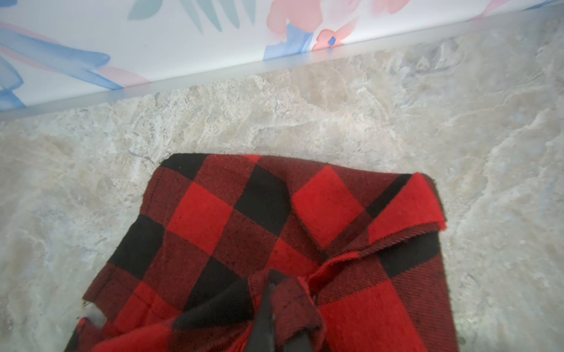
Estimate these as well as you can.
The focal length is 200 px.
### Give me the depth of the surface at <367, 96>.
177 mm

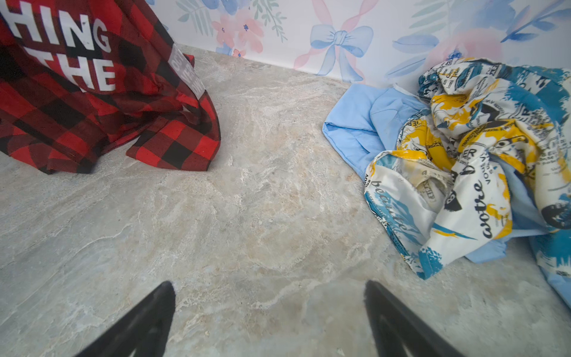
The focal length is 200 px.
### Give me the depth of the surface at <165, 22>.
572 mm

